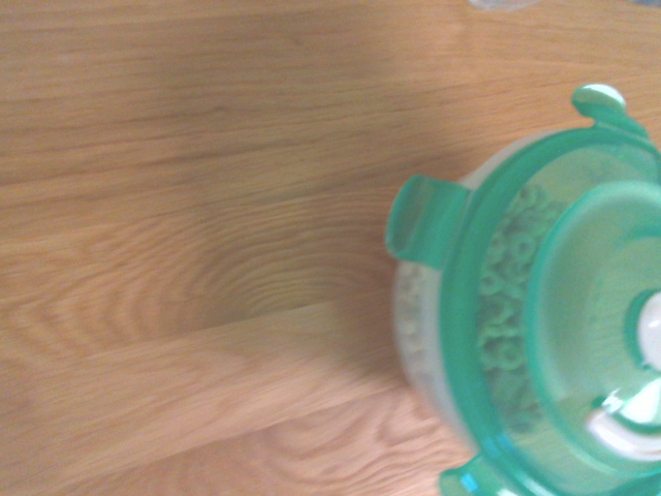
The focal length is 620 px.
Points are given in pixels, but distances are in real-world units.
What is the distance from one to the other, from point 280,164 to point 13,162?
10.7 cm

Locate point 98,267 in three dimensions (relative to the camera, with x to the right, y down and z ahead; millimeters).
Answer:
(-92, 10, 249)

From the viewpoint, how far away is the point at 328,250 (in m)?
0.298

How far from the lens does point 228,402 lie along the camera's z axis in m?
0.279

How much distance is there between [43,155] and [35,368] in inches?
3.17

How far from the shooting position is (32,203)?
242mm

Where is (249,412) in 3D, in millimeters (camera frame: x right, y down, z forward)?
(-37, 77, 282)

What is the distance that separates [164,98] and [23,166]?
0.061 m

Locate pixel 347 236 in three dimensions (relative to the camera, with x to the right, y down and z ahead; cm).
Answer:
(0.7, -0.3, 30.3)

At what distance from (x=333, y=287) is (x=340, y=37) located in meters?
0.120

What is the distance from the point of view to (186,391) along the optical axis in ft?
0.875

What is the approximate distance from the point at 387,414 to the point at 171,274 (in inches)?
5.20

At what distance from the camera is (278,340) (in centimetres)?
28.7

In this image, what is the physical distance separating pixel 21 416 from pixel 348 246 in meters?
0.155

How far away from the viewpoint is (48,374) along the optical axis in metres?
0.241

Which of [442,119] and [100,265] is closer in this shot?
[100,265]

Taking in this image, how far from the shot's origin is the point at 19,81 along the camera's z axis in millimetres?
234

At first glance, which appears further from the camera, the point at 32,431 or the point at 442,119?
the point at 442,119

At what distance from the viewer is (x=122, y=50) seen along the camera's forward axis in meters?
0.252

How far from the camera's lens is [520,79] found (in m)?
0.355
